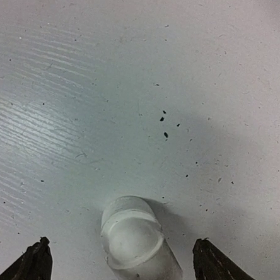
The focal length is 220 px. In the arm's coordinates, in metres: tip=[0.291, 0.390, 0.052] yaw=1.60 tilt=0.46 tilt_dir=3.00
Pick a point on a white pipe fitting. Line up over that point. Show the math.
White pipe fitting: pixel (137, 241)
Spot straight below the gripper: (125, 251)
Error right in the image ~ 0.006 m
Error up in the image ~ 0.005 m
Image right, in the arm's axes = (cos(yaw), sin(yaw)) = (cos(1.60), sin(1.60)) = (-0.029, 1.000)
Image up, in the arm's axes = (-sin(yaw), cos(yaw)) = (-1.000, -0.029)
Move = error right * image right + error up * image up = 0.006 * (-0.029, 1.000) + 0.005 * (-1.000, -0.029) = (-0.005, 0.006) m
Target = tip + move = (0.291, 0.390) + (-0.005, 0.006) = (0.286, 0.396) m
Length of the move = sqrt((-0.005)**2 + 0.006**2) = 0.008 m
Lined up already (within 0.02 m)? 0.008 < 0.02, so yes
